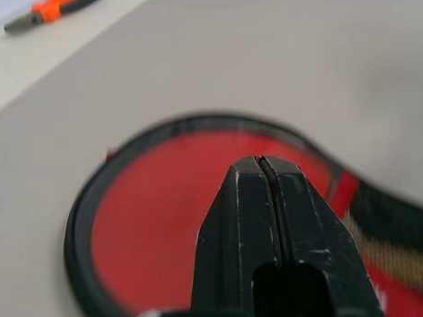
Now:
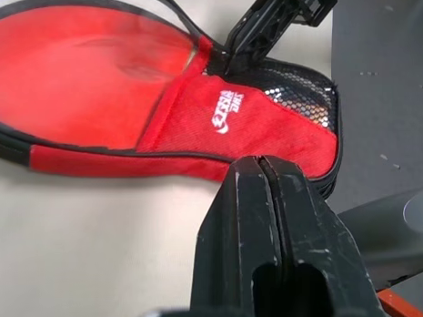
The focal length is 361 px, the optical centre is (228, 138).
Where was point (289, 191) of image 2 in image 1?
on the gripper
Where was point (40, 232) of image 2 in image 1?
out of view
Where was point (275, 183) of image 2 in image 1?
on the gripper
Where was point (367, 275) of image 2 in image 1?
on the gripper
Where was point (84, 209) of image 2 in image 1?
out of view
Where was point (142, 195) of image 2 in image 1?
out of view
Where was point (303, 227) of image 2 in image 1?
on the gripper
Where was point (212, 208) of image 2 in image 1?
on the gripper
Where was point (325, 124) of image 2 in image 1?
out of view
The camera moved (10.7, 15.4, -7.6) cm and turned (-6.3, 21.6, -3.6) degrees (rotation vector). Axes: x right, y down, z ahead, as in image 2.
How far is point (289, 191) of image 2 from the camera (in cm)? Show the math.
In image 1: it moves with the camera, so can't triangulate
Depth by eye ≈ 7.2 cm
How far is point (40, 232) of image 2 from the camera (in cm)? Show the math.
In image 1: out of view, so can't triangulate
Depth by eye ≈ 17.3 cm
